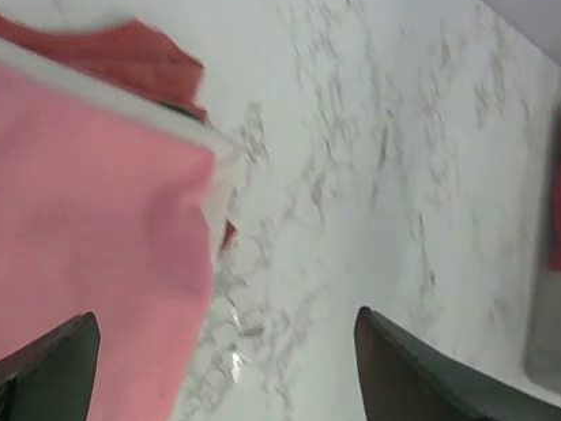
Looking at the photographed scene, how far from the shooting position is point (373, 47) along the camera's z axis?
527 mm

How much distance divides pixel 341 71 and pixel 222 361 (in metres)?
0.277

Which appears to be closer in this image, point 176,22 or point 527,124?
point 176,22

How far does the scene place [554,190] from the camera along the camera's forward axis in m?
0.735

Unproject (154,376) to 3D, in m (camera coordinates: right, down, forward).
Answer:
(-0.069, 0.091, 0.280)

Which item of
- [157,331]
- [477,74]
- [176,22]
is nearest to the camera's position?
[157,331]

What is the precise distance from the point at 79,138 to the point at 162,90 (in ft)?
0.371

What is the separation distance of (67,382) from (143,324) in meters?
0.165

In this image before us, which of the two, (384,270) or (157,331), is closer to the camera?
(157,331)

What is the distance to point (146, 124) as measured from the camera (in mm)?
308

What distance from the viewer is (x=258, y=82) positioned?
440mm

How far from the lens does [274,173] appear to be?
450mm

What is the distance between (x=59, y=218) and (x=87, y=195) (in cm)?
2.1

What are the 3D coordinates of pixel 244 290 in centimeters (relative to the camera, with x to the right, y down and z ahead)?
(-3.0, 6.6, 43.0)

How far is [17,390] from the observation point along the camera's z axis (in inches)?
3.34

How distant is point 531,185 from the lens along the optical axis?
2.332ft

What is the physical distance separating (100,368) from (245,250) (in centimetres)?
18.8

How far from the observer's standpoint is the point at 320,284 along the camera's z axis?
0.482 meters

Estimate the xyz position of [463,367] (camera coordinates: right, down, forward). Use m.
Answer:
(0.033, 0.029, 0.099)

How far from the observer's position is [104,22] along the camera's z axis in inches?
14.17

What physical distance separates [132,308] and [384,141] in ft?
1.114

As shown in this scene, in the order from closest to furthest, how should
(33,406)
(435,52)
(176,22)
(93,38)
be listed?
(33,406) → (93,38) → (176,22) → (435,52)

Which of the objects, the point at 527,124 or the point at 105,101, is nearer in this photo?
the point at 105,101
